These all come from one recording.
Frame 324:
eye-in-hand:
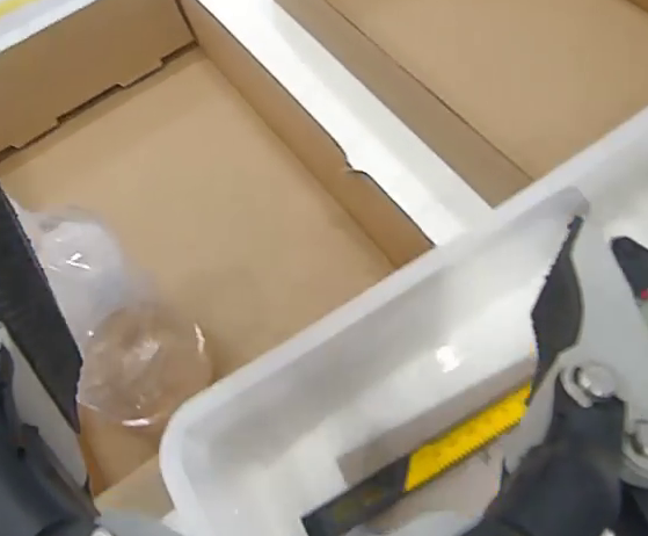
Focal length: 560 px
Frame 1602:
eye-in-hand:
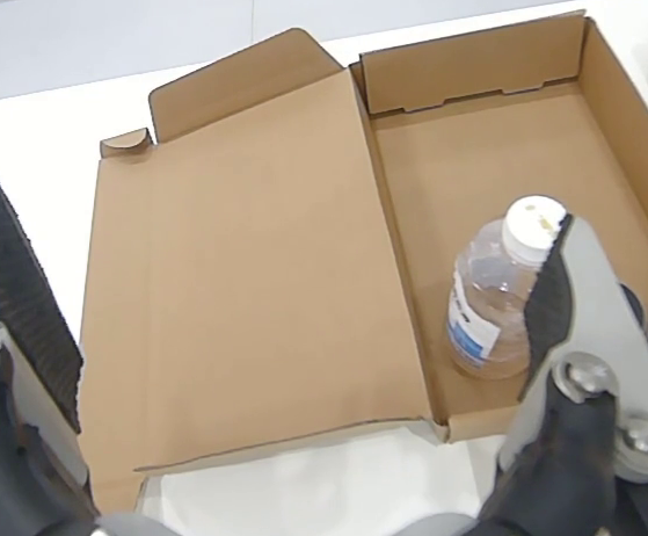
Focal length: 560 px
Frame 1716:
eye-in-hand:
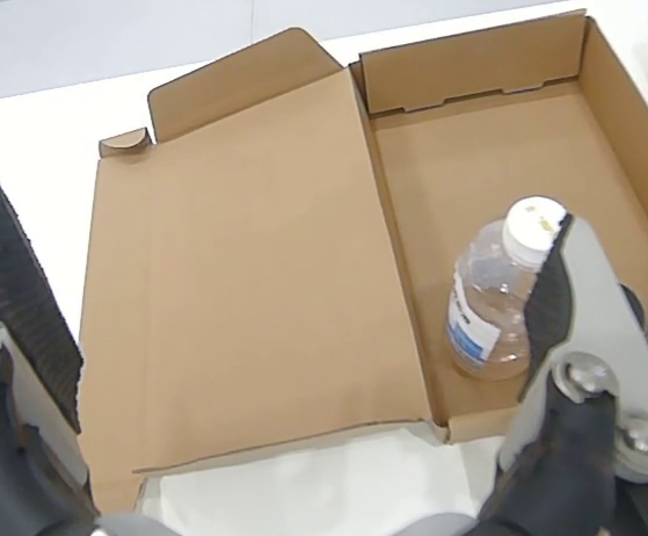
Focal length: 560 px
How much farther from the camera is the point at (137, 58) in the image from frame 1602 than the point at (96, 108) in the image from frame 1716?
1222 mm
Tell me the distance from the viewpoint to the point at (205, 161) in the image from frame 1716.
about 503 mm
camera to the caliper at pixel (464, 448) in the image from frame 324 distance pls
about 281 mm
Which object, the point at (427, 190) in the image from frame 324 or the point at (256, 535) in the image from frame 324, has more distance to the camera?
the point at (427, 190) in the image from frame 324
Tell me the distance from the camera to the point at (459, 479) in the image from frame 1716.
about 398 mm
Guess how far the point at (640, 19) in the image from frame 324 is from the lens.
about 388 mm
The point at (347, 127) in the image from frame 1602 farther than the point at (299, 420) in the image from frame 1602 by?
about 81 mm
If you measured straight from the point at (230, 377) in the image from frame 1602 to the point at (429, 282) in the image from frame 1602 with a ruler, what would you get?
about 174 mm
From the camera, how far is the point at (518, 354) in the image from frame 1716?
about 370 mm
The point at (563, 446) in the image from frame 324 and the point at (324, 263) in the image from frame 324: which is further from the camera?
the point at (324, 263) in the image from frame 324
